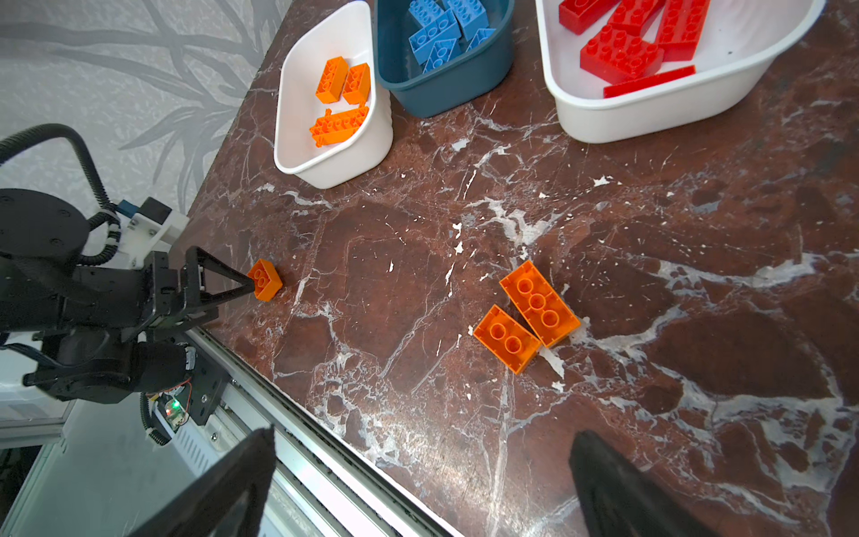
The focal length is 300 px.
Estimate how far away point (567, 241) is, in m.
0.28
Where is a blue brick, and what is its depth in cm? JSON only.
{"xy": [445, 47], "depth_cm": 38.9}
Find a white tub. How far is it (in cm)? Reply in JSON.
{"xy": [750, 28], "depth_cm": 24.8}
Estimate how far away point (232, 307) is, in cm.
46.2
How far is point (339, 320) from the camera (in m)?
0.36
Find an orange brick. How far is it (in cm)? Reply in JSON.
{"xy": [547, 314], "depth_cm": 24.7}
